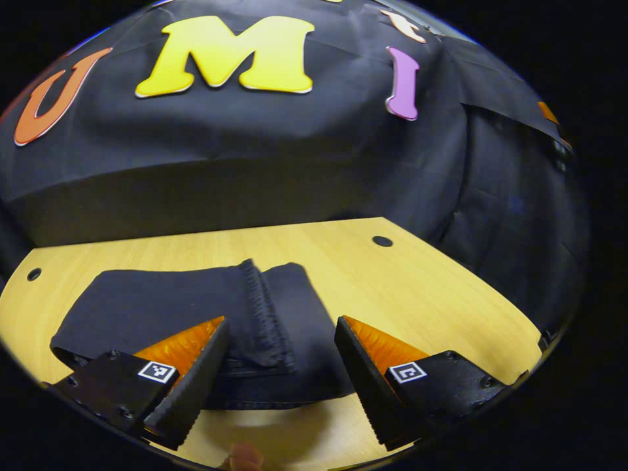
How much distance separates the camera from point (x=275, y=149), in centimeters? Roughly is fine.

Roughly 41cm from the viewpoint.

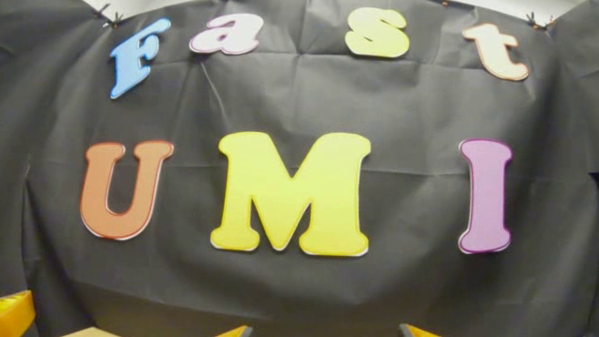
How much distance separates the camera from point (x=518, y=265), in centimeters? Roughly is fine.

Roughly 57cm from the viewpoint.

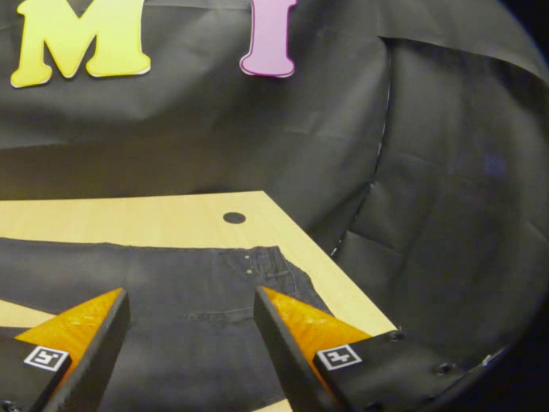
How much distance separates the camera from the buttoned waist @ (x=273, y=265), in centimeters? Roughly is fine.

Roughly 44cm from the viewpoint.

